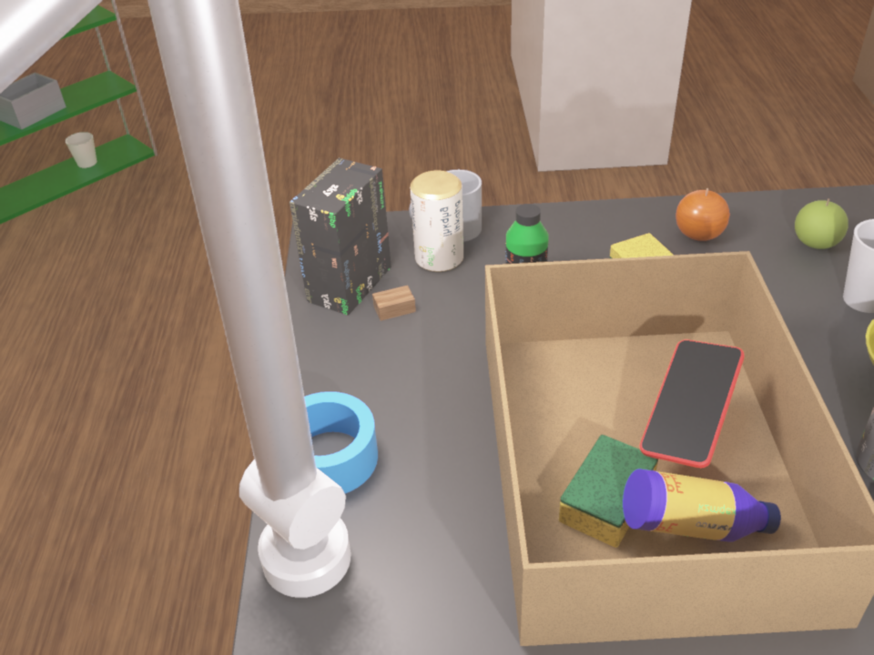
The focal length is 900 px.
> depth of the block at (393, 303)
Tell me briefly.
About 113.4 cm.
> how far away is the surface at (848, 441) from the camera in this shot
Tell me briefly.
96.6 cm, roughly.
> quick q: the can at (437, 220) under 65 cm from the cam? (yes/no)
no
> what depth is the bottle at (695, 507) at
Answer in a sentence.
It's about 82.3 cm away.
